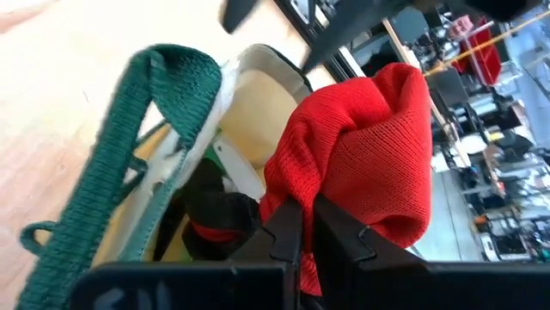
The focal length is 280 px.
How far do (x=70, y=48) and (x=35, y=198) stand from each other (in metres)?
0.11

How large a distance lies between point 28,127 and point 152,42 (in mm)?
130

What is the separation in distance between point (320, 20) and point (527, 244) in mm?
4993

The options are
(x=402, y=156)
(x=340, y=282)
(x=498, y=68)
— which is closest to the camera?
(x=340, y=282)

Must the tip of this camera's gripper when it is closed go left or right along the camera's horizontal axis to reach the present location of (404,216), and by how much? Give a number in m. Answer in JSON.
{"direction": "right", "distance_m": 0.037}

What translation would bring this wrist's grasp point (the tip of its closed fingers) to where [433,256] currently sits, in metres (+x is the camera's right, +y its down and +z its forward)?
(1.770, 1.093, 3.020)

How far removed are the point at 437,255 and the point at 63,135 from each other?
382.5 cm

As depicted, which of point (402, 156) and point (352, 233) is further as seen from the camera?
point (402, 156)

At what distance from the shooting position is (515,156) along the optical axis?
169.41 inches

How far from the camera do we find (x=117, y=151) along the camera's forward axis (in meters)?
0.09

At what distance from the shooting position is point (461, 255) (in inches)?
146.63

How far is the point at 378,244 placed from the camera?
0.215 ft

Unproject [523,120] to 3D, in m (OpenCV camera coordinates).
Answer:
(3.793, -0.558, 4.234)

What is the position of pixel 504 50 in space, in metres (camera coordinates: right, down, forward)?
(3.511, -1.640, 4.243)

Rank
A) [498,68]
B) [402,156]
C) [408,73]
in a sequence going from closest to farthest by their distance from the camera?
1. [402,156]
2. [408,73]
3. [498,68]

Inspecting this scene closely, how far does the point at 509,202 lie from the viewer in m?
4.21

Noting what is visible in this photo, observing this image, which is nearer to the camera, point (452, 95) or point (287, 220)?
point (287, 220)

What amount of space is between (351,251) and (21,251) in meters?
0.18

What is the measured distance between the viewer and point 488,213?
432.2 centimetres

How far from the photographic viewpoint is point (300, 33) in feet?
1.67

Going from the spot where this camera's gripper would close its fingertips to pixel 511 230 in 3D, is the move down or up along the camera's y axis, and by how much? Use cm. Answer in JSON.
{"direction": "down", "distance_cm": 104.7}

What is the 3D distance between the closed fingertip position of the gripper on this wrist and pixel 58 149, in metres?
0.16

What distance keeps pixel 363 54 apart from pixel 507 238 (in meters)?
3.79

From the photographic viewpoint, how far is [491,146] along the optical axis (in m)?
4.36

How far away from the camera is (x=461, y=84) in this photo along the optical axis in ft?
7.04

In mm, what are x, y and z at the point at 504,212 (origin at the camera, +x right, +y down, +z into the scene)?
(3480, 830, 4203)

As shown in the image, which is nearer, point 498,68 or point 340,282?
point 340,282
